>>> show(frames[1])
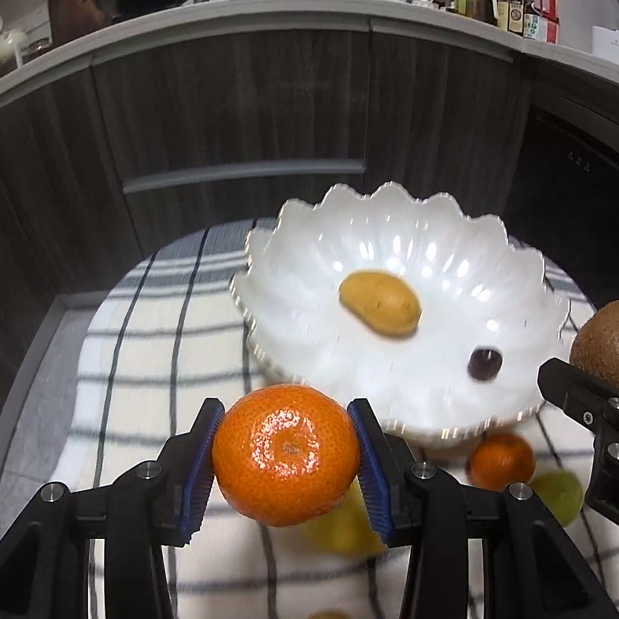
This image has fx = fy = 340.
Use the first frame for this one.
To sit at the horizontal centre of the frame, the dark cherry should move left.
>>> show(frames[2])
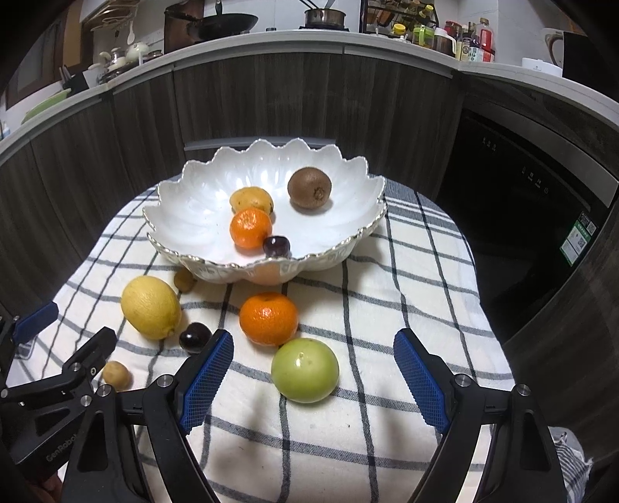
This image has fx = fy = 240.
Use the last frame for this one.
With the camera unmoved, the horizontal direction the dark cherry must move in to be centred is right.
